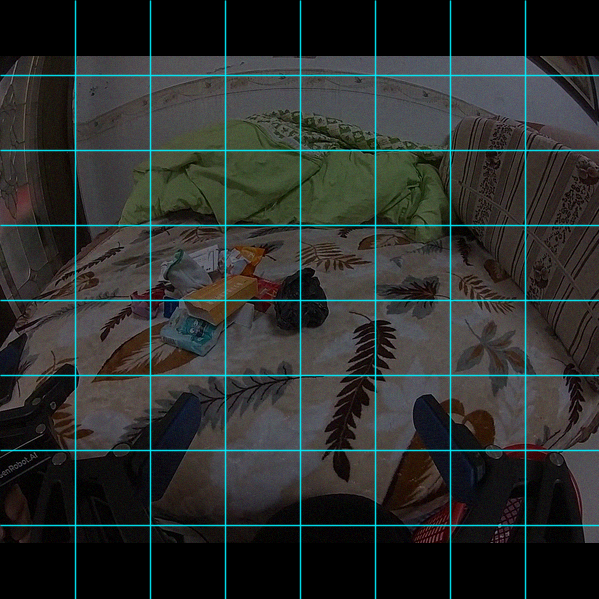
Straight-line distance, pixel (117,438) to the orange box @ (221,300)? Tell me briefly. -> 8.3 inches
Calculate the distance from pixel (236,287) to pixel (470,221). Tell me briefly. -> About 26.4 inches, straight-line.
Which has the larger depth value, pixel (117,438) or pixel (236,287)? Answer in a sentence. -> It's pixel (236,287).
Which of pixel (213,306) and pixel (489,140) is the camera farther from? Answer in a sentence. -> Pixel (489,140) is further away.
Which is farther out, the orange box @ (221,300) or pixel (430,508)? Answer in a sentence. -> It's the orange box @ (221,300).
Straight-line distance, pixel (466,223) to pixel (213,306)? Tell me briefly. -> roughly 29.0 inches
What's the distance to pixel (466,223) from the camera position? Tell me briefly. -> About 25.3 inches.
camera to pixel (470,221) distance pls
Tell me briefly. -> Approximately 23.9 inches.
